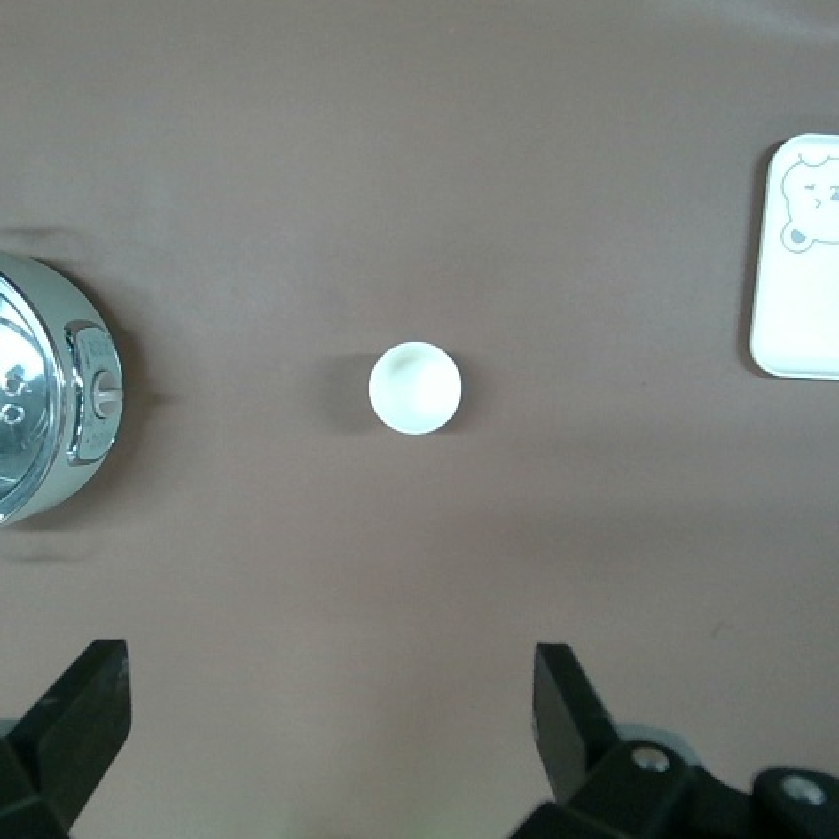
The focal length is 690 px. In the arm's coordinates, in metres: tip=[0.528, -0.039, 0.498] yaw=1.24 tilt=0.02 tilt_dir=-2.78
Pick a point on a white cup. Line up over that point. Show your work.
White cup: at (414, 382)
Spot straight below the gripper: (373, 449)
Offset right in the picture ≈ 0.038 m
Offset up in the picture ≈ 0.065 m
Picture right, in the arm's axes = (cos(yaw), sin(yaw)) = (cos(1.24), sin(1.24)) = (0.325, 0.946)
Picture up, in the arm's axes = (-sin(yaw), cos(yaw)) = (-0.946, 0.325)
Move = offset right × picture right + offset up × picture up = 0.038 × (0.325, 0.946) + 0.065 × (-0.946, 0.325) = (-0.049, 0.057) m
New position = tip + move = (0.528, -0.039) + (-0.049, 0.057) = (0.479, 0.018) m
Length of the move = √((-0.049)² + 0.057²) = 0.075 m
Lined up before moving (within 0.02 m)? 0.075 ≥ 0.02, so no
